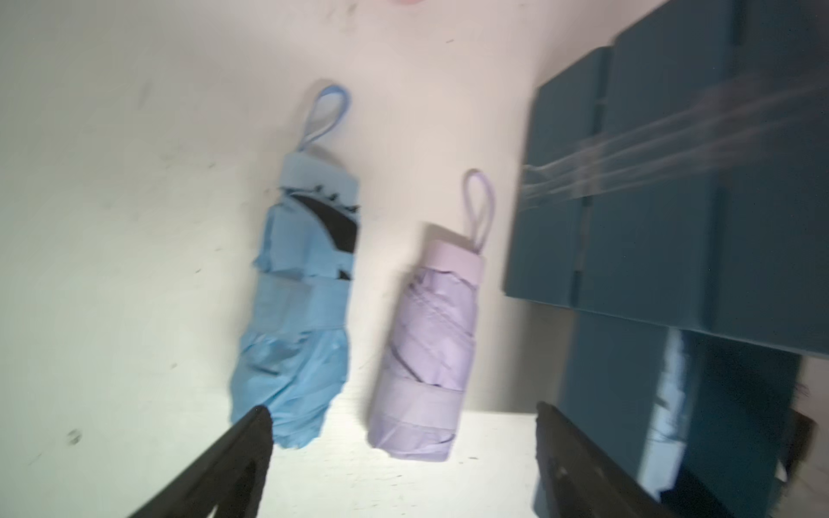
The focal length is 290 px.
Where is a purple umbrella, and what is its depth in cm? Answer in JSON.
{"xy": [427, 360], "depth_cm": 22.0}
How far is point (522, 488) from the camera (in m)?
0.300
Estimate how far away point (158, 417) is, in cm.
18.7
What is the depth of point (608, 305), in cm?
19.0
